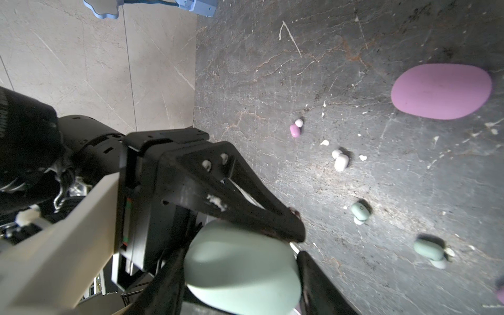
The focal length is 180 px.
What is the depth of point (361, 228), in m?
0.238
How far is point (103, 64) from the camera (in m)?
0.504
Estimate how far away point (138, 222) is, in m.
0.099
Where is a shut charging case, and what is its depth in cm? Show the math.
Location: (239, 267)
Opposite edges: (186, 253), (300, 292)
Size in pixels = sqrt((300 - 186)**2 + (292 - 253)**2) = 120 px
Physical size ~ 5.6 cm
Depth = focal length * physical size / size in pixels = 180 * 5.6 / 120 = 8.4 cm
